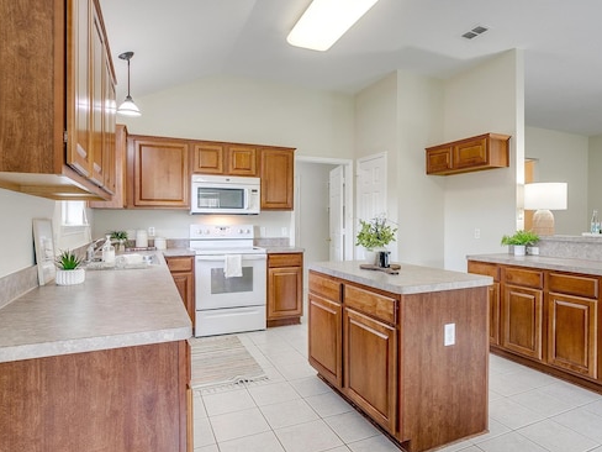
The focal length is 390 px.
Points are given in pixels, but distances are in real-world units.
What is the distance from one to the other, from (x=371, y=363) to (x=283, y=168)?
3.10 m

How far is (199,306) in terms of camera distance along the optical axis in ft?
13.9

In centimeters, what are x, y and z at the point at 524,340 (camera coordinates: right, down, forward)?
(188, 96, 317)

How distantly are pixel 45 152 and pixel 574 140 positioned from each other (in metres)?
8.56

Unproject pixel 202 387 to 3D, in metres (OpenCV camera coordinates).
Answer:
(-0.72, 1.20, 3.01)

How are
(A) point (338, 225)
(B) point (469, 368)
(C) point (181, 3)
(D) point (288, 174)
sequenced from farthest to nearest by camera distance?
(A) point (338, 225) > (D) point (288, 174) > (C) point (181, 3) > (B) point (469, 368)

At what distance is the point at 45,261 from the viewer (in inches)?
87.0

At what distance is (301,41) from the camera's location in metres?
3.57

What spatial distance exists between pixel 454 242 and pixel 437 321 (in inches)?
116

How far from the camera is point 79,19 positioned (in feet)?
4.42

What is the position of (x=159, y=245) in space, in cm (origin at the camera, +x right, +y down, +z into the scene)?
(-159, 22, 461)

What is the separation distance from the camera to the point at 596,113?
579cm

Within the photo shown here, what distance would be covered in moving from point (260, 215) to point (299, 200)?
78.7 inches

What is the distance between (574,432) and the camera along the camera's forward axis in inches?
87.0

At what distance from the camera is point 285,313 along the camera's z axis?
4.65m

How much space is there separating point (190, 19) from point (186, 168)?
5.87 ft

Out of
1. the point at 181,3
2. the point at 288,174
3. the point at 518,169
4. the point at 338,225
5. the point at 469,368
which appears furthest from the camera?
the point at 338,225

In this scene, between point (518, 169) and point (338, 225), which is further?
point (338, 225)

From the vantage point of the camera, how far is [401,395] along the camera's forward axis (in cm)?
202

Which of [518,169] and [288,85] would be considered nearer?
[518,169]

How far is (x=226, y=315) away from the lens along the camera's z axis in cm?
436

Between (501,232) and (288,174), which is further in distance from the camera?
(288,174)

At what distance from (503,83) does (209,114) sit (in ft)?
11.2
